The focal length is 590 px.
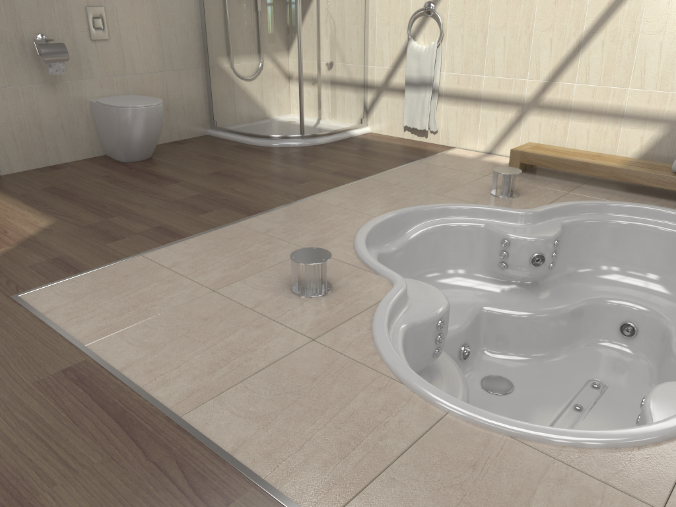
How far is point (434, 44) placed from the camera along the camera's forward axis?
3.96 meters

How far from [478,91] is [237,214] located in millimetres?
1981

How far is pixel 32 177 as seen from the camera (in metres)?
3.50

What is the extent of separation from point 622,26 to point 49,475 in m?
3.41

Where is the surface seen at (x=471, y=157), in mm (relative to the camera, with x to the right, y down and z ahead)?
(885, -639, 3893)

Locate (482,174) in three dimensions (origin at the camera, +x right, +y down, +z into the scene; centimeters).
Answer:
(87, -47, 352)

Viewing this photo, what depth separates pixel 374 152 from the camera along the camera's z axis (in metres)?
4.04

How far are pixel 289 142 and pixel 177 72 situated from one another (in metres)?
0.96

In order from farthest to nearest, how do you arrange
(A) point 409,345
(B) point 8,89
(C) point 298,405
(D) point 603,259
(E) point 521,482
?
(B) point 8,89
(D) point 603,259
(A) point 409,345
(C) point 298,405
(E) point 521,482

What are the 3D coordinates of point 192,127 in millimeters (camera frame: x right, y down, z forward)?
(-1106, -961, 4449)

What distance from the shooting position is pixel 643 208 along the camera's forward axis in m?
2.92

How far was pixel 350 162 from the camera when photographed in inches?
149

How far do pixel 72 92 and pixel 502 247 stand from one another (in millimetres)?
2814

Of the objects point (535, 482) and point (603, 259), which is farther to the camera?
point (603, 259)

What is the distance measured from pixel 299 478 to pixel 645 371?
2107 mm

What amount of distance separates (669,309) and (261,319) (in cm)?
202

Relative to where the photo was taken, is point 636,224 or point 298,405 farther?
point 636,224

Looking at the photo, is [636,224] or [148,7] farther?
[148,7]

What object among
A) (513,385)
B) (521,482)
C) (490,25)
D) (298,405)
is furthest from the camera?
(490,25)

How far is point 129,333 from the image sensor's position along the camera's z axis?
6.10ft

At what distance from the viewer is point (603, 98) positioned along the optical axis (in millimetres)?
3403

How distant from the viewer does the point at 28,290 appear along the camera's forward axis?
2.13 meters

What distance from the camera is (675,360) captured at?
2.46 metres
